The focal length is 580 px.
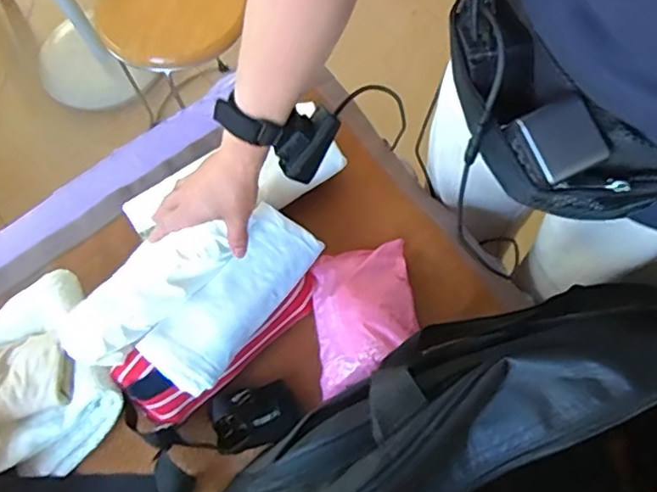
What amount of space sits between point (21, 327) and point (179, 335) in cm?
20.0

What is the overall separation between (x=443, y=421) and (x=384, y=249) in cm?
34.2

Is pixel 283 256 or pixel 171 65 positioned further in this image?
pixel 171 65

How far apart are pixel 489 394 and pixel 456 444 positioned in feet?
0.139

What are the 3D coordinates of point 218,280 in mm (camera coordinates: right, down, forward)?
(-123, 35, 670)

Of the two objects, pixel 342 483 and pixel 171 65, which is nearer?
pixel 342 483

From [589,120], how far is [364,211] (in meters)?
0.405

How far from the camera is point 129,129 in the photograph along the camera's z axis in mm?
1658

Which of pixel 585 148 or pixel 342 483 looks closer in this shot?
pixel 585 148

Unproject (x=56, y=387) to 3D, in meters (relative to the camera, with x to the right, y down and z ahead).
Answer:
(-0.285, 0.145, 0.647)

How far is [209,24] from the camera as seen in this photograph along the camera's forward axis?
1.009 m

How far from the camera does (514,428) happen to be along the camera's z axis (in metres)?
0.416

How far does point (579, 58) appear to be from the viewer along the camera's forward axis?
1.153 feet

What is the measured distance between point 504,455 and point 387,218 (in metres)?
0.390

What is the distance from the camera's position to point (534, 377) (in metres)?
0.409

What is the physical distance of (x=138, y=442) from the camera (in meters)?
0.695

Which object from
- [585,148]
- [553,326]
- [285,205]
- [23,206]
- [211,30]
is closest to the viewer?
[585,148]

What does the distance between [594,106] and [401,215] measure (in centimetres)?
40.5

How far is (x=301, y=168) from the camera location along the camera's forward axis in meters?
0.516

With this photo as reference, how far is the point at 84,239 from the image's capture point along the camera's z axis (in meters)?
0.813

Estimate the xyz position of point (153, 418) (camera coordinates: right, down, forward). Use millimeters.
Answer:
(-190, 185, 670)

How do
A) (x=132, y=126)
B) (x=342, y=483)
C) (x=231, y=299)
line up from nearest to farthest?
1. (x=342, y=483)
2. (x=231, y=299)
3. (x=132, y=126)

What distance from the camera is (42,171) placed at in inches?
60.39
